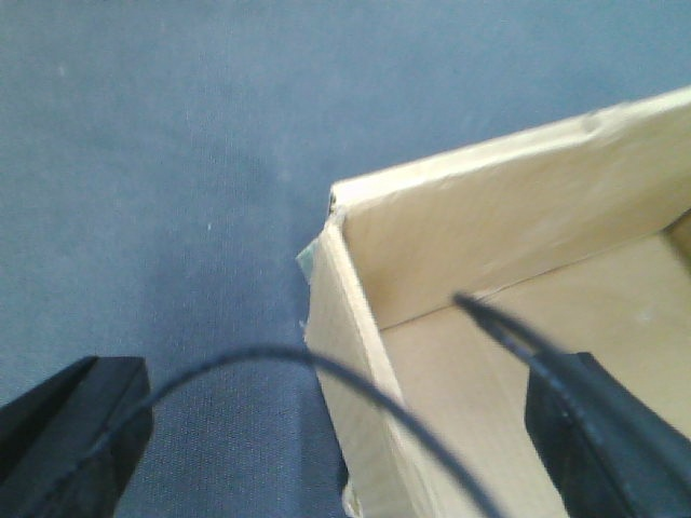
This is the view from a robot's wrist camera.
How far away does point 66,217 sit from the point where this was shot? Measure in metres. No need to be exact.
0.44 m
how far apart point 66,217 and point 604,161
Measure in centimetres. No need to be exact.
40 cm
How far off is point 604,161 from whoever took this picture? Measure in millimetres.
297 mm
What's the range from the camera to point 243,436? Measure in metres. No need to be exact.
0.37 m
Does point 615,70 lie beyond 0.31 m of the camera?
yes
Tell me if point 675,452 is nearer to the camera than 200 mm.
yes
